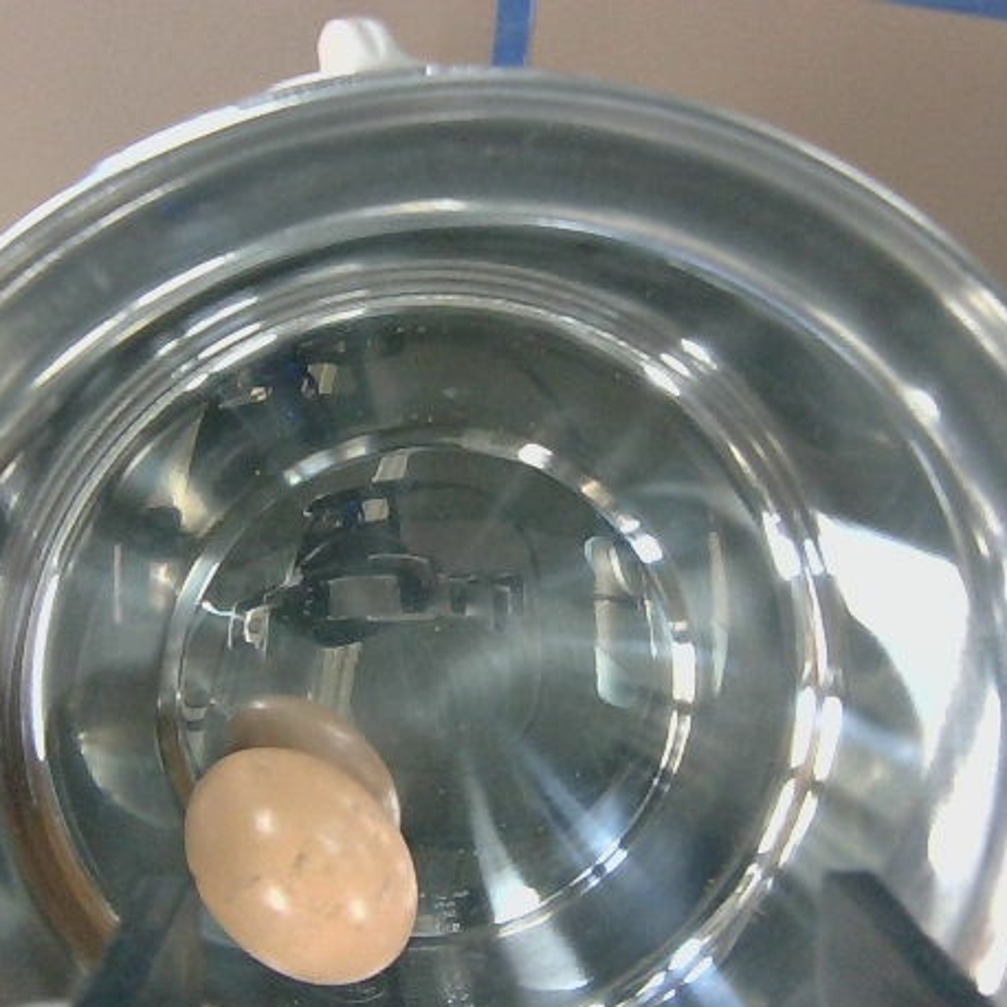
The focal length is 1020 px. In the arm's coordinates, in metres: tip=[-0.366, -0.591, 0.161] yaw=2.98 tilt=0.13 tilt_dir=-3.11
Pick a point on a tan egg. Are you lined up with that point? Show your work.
Tan egg: pixel (302, 867)
Where the gripper would land: (417, 710)
Offset right in the image ≈ -0.031 m
Offset up in the image ≈ -0.026 m
Image right, in the arm's axes = (cos(yaw), sin(yaw)) = (cos(2.98), sin(2.98)) = (-0.987, 0.161)
Image up, in the arm's axes = (-sin(yaw), cos(yaw)) = (-0.161, -0.987)
Move = offset right × image right + offset up × image up = -0.031 × (-0.987, 0.161) + (-0.026) × (-0.161, -0.987) = (0.035, 0.021) m
Target = tip + move = (-0.366, -0.591) + (0.035, 0.021) = (-0.331, -0.570) m
Distance to move = √(0.035² + 0.021²) = 0.041 m
Lined up (within 0.02 m)? 0.041 ≥ 0.02, so no
